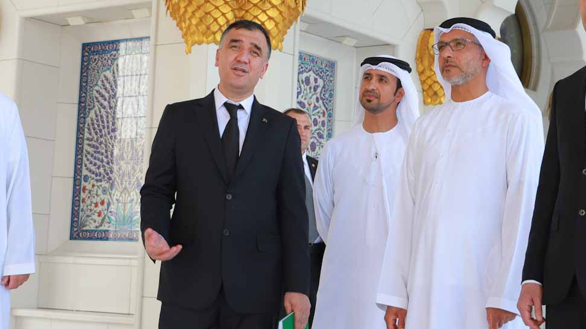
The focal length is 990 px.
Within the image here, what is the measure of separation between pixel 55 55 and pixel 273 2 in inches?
89.1

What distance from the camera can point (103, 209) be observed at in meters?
7.65

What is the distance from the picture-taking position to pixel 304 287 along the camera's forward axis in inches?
114

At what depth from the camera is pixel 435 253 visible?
2648 mm

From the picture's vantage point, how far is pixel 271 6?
20.7ft

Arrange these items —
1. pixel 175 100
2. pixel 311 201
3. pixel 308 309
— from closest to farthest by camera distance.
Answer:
pixel 308 309
pixel 311 201
pixel 175 100

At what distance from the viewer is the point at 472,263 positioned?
8.65 ft

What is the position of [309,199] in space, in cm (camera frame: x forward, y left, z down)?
(458, -8, 16)

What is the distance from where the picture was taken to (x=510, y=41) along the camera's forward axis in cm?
1013

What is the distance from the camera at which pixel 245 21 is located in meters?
2.91

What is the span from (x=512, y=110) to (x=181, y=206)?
1.02 m

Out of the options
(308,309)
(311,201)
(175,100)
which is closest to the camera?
(308,309)

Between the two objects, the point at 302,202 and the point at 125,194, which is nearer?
the point at 302,202

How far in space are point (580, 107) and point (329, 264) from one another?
1.42 metres

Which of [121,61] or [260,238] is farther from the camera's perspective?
[121,61]

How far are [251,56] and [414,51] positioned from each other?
5.12 meters

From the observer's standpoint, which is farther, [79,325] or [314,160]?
[79,325]

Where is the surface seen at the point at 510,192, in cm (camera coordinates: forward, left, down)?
(263, -58, 8)

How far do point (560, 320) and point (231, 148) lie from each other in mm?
1145

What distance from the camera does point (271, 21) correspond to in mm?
6363

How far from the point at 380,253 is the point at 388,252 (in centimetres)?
69

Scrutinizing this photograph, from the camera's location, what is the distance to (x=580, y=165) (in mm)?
2259

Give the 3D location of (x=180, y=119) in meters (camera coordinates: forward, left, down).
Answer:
(3.05, 0.34, -0.14)
